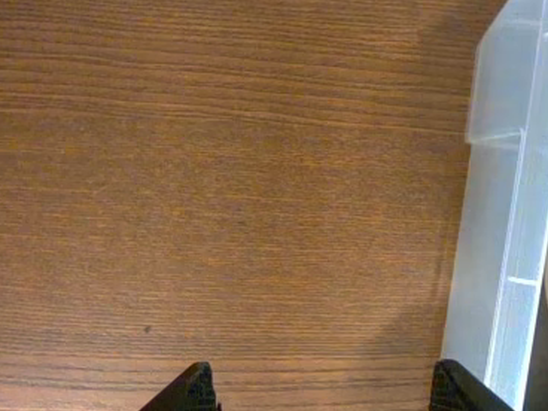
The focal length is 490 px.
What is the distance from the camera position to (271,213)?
0.954 ft

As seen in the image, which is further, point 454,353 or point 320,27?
point 320,27

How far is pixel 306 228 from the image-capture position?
28.9cm

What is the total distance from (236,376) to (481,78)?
0.226 m

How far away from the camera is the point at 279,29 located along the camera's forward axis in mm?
290

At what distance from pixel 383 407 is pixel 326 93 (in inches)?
7.60

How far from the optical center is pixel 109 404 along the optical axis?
11.78 inches

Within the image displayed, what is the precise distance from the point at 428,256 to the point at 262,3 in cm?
18.0

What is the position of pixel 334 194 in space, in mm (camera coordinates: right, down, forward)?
(37, -7, 288)

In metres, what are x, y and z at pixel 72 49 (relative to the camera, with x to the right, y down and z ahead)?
(-0.117, -0.091, 0.300)

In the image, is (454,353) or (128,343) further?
(128,343)

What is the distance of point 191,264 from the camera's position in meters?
0.295

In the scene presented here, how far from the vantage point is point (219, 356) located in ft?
0.964

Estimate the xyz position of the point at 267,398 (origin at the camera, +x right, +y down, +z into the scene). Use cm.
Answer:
(-0.4, 11.7, 29.2)

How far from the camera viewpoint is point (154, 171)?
0.973 feet

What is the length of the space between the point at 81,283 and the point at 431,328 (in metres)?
0.211

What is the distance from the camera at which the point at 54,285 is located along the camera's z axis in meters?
0.301

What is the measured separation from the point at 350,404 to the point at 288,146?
0.526 feet

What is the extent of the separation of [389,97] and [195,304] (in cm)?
16.9

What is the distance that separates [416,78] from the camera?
0.930ft

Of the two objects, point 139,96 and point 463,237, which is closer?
point 463,237
